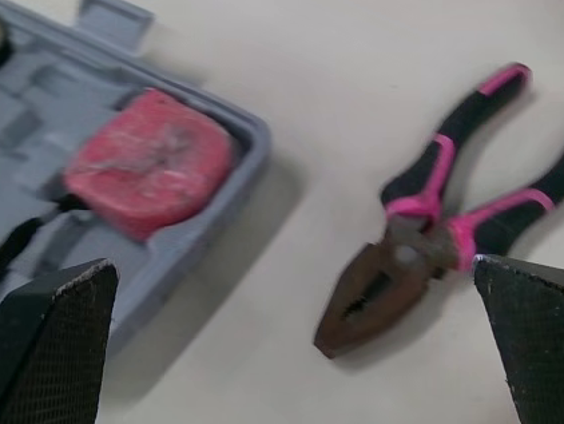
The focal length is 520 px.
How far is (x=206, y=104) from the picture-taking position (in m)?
0.214

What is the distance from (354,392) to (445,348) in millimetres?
34

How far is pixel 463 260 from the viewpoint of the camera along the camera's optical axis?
18.0 centimetres

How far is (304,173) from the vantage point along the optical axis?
215mm

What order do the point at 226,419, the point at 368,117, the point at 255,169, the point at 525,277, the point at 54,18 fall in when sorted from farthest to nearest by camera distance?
1. the point at 54,18
2. the point at 368,117
3. the point at 255,169
4. the point at 226,419
5. the point at 525,277

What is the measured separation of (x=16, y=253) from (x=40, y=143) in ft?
0.184

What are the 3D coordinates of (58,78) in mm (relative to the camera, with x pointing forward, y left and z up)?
(243, 106, 64)

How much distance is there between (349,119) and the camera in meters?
0.230

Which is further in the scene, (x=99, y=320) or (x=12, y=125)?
(x=12, y=125)

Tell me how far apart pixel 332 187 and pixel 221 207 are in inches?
1.91

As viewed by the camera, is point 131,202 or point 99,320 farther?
point 131,202

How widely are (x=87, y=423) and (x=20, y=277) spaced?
4.87 inches

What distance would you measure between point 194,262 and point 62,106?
0.107m

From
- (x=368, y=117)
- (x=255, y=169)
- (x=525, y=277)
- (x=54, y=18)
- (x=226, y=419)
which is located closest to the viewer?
(x=525, y=277)

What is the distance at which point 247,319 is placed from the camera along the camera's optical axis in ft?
0.601

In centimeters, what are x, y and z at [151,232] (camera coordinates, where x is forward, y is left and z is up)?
(18.7, 4.8, -0.7)

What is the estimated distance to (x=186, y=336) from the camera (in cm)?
17.9

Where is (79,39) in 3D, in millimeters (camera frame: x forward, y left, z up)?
(238, 94, 80)

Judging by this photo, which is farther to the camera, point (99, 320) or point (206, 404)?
point (206, 404)

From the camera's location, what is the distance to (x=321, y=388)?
0.556ft

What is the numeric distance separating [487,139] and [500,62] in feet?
0.158

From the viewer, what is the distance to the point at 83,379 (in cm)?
7.8

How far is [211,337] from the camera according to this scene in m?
0.179
